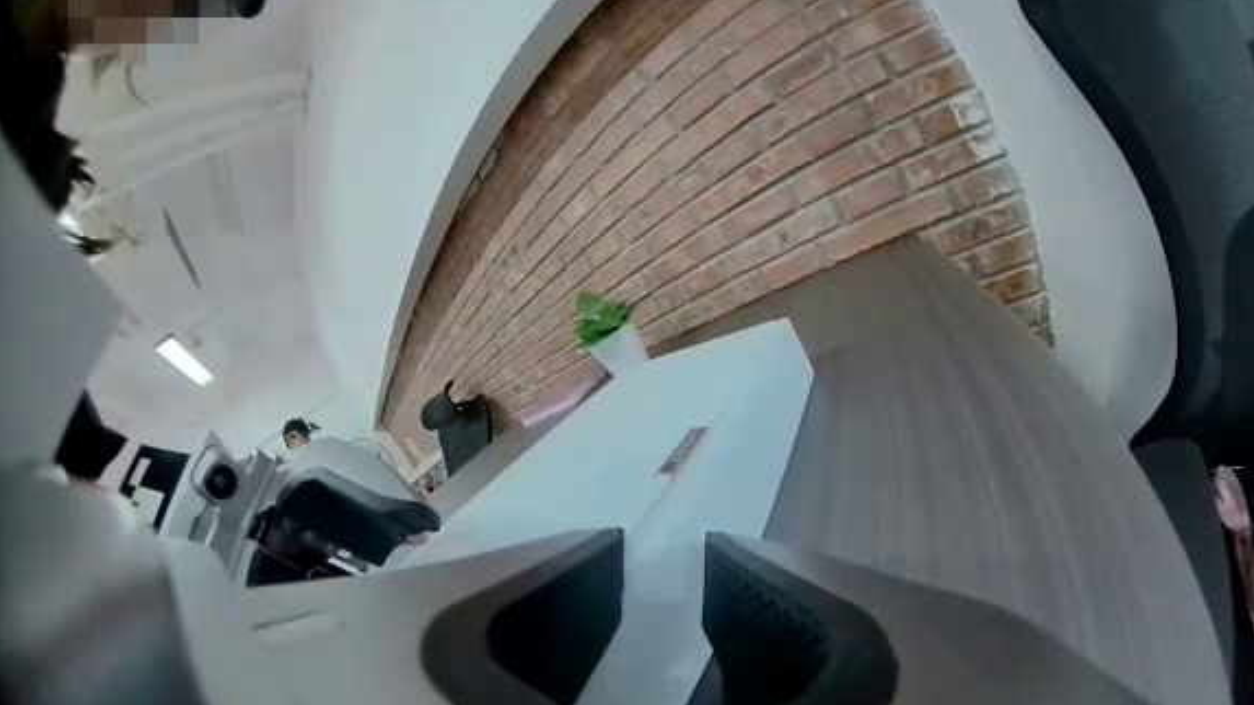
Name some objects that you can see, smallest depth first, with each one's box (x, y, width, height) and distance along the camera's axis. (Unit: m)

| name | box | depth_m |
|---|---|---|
| green potted plant | [576, 291, 72, 86] | 0.615 |
| black mesh office chair | [420, 381, 72, 96] | 1.388 |

